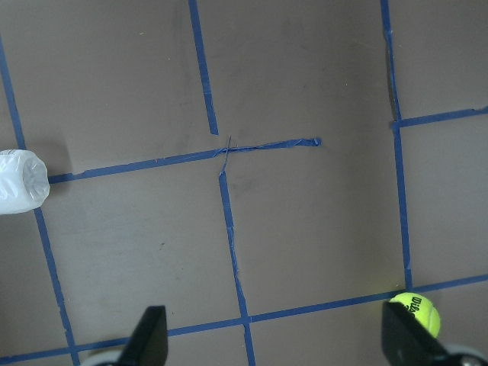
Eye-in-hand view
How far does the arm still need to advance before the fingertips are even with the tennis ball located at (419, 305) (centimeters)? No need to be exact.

28cm or so.

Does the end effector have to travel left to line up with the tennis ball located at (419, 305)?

no

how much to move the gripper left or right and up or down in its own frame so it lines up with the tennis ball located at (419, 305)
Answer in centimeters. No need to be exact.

Move 21cm right and 13cm down.

